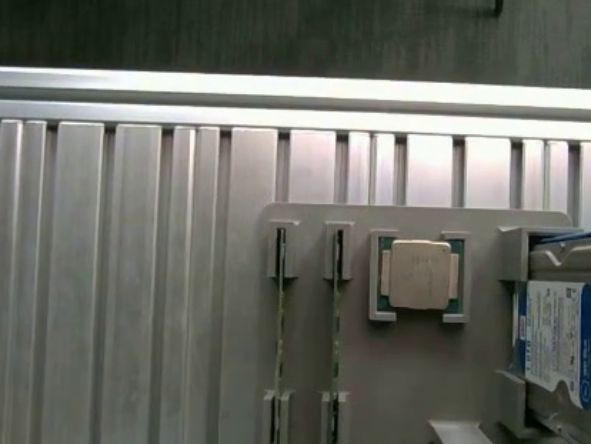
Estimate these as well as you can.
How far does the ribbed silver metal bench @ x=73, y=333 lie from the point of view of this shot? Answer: Looks like 384 millimetres.
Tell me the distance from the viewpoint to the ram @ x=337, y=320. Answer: The depth is 357 millimetres.
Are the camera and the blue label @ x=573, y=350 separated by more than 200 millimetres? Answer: yes
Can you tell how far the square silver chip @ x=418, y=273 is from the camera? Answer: The camera is 352 millimetres from the square silver chip @ x=418, y=273.
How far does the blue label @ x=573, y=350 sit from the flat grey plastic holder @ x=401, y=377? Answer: roughly 126 millimetres
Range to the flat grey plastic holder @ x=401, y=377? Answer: About 361 millimetres from the camera.
